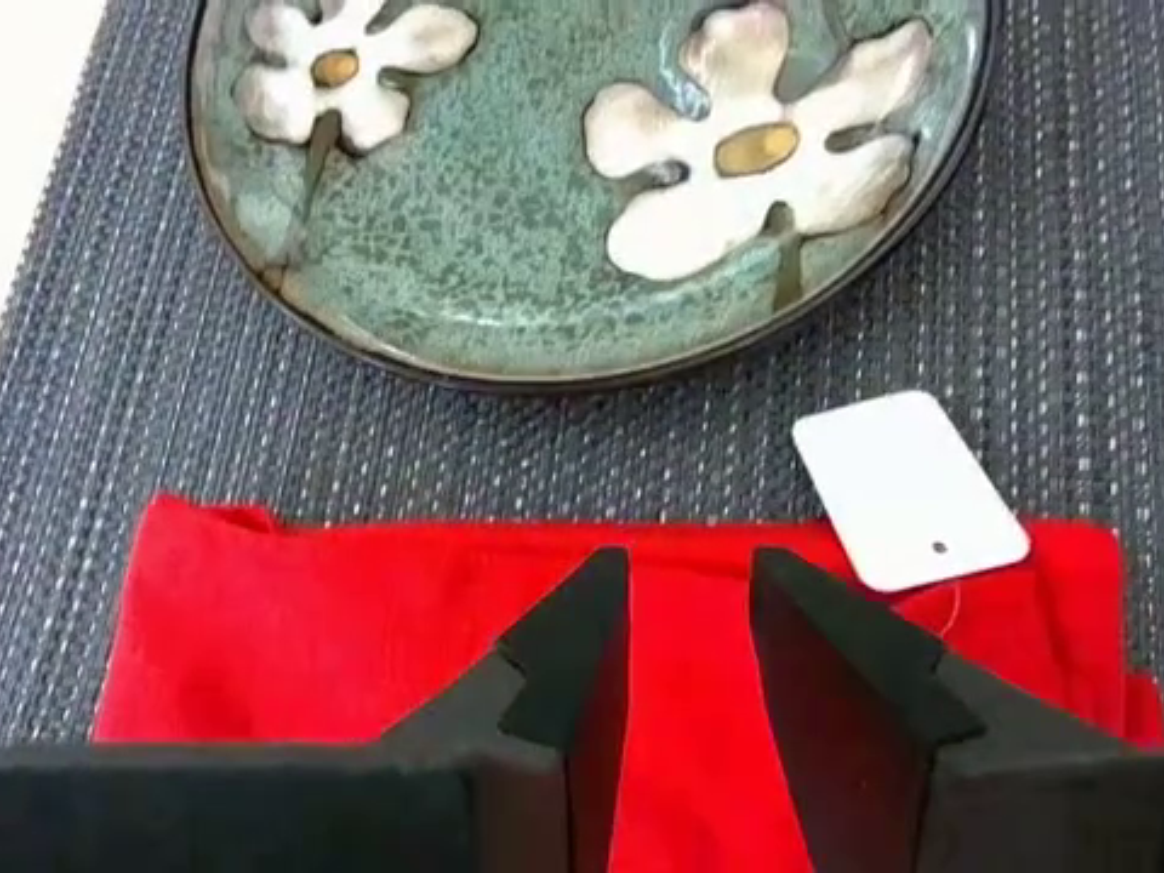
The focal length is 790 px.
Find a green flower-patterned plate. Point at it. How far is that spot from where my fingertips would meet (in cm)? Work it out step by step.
Where the fingertips would meet: pixel (693, 581), depth ≈ 11.0 cm
Green flower-patterned plate: pixel (546, 192), depth ≈ 19.2 cm
Ahead = object depth - fingertip depth = 19.2 - 11.0 = 8.2 cm
Right of the fingertips ≈ -2.8 cm
Down from the fingertips ≈ -8.1 cm
Straight-line distance = √(ahead² + right² + down²) = √(8.2² + (-2.8)² + (-8.1)²) = 11.9 cm
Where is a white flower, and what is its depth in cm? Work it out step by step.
Pixel: (755, 153)
Opposite edges: (600, 173), (919, 80)
Size in pixels = √((919 - 600)² + (173 - 80)²) = 332 px
Physical size ≈ 7.6 cm
Depth = focal length · physical size / size in pixels = 790 · 7.6 / 332 = 18.1 cm
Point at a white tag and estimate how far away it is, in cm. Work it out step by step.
Pixel: (929, 529)
Opposite edges: (866, 403), (952, 576)
Size in pixels = √((952 - 866)² + (576 - 403)²) = 193 px
Physical size ≈ 4.2 cm
Depth = focal length · physical size / size in pixels = 790 · 4.2 / 193 = 17.2 cm
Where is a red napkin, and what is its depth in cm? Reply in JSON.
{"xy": [299, 631], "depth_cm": 17.6}
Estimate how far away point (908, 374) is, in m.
0.183
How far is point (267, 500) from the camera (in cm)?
19.5
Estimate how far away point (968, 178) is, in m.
0.194
